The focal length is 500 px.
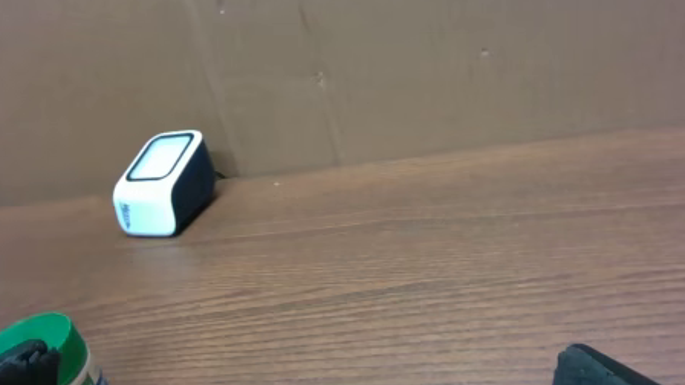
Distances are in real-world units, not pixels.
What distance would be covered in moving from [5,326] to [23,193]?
0.434m

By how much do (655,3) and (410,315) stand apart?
40.7cm

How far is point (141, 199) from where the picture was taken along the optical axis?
559mm

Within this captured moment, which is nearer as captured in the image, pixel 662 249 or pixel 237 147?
pixel 662 249

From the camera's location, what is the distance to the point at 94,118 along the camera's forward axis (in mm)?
713

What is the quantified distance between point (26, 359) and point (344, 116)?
0.562 metres

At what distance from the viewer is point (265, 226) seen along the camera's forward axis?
1.790 ft

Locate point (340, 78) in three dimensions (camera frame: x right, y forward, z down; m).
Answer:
(-0.004, 0.605, -0.139)

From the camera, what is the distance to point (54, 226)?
67.9 cm

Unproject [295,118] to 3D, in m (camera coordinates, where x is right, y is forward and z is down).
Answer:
(-0.061, 0.642, -0.096)

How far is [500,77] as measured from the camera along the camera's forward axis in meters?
0.568

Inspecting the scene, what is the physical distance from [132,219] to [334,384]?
14.06 inches

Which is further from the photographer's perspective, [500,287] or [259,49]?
[259,49]

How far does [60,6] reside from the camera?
63.7cm

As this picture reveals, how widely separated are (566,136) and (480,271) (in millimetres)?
269

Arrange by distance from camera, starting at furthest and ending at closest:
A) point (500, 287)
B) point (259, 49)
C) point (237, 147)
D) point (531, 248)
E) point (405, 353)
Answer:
point (237, 147), point (259, 49), point (531, 248), point (500, 287), point (405, 353)

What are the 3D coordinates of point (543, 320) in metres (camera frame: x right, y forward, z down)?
(0.136, 0.344, 0.087)

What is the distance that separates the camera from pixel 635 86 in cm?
54.8

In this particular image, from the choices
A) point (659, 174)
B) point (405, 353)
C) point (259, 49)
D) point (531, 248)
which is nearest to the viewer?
point (405, 353)

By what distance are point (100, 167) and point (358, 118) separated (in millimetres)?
423

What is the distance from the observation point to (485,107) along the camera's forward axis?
1.929 ft

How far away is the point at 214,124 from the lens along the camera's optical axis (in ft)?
2.203

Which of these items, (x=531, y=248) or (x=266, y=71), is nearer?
(x=531, y=248)
